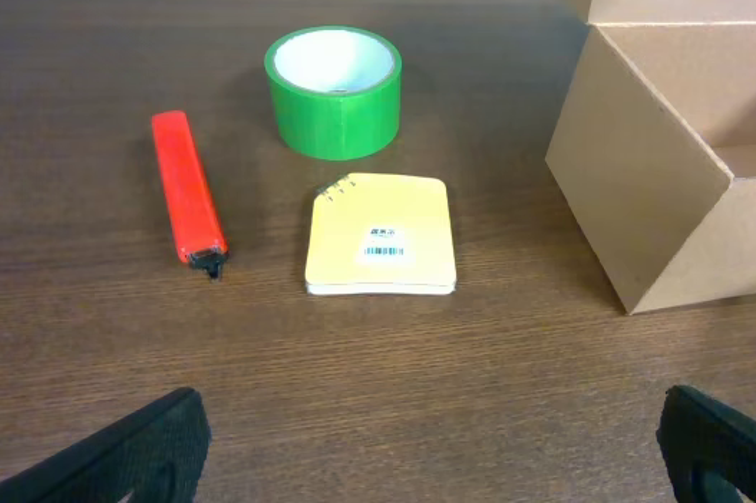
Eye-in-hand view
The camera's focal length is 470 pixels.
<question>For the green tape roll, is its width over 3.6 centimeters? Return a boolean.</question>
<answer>True</answer>
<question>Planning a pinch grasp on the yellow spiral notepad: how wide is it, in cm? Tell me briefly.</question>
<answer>Width-wise, the yellow spiral notepad comes in at 7.8 centimeters.</answer>
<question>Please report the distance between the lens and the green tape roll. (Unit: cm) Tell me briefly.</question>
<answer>Relative to the camera, the green tape roll sits at a depth of 34.1 centimeters.</answer>
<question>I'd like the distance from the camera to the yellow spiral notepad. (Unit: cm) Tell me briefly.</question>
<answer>Relative to the camera, the yellow spiral notepad sits at a depth of 25.8 centimeters.</answer>
